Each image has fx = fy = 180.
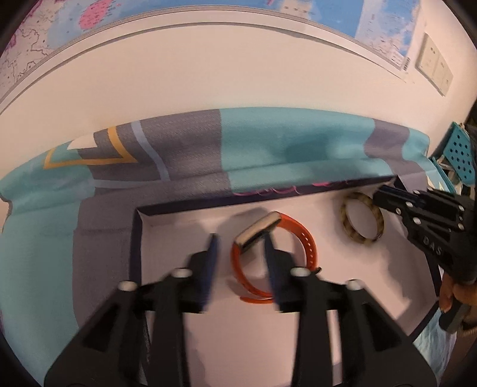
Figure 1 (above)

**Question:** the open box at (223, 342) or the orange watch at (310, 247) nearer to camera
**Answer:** The open box.

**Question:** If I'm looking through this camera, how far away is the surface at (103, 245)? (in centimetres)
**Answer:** Around 12.6 cm.

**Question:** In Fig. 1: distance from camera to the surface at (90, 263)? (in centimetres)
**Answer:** Around 11.3 cm.

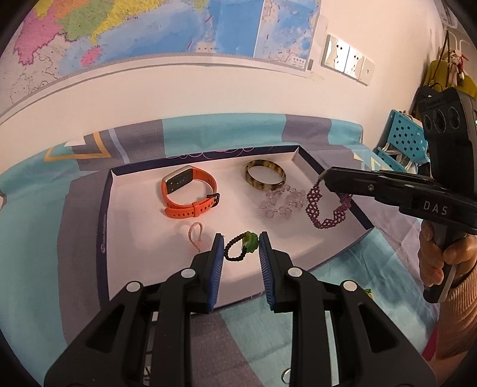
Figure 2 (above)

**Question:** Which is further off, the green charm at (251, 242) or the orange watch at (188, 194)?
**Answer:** The orange watch.

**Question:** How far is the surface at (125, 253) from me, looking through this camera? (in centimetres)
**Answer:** Around 14.9 cm.

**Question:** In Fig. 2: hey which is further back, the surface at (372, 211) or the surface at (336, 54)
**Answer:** The surface at (336, 54).

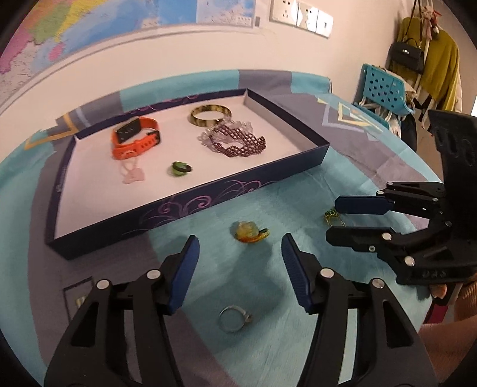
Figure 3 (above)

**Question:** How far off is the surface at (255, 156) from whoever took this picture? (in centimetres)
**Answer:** Around 20.4 cm.

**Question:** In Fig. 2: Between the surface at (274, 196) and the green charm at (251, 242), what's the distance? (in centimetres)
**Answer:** Around 12.4 cm.

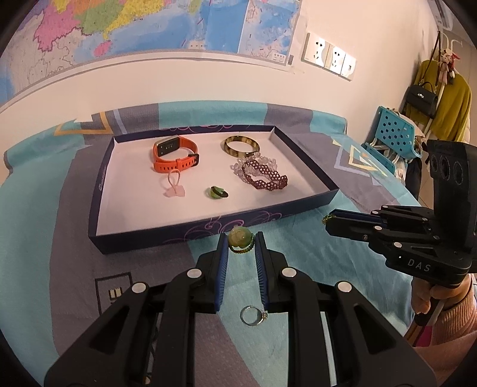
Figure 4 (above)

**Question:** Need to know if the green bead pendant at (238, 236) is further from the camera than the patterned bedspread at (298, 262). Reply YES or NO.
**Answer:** NO.

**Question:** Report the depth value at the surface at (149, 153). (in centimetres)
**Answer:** Around 25.3 cm.

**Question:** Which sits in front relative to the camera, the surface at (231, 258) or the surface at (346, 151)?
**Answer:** The surface at (231, 258).

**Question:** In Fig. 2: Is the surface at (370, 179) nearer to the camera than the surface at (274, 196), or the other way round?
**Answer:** The surface at (370, 179).

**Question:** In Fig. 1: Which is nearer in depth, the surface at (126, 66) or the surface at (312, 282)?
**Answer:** The surface at (312, 282).

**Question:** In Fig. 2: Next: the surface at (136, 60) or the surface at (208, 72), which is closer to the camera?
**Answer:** The surface at (136, 60).

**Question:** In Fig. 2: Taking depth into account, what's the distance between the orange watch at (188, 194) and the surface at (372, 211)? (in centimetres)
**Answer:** Around 29.0 cm.

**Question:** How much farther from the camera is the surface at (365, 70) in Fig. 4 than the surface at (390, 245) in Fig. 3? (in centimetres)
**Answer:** 36.3 cm.

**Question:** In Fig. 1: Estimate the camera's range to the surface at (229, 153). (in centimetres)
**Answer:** Around 21.0 cm.

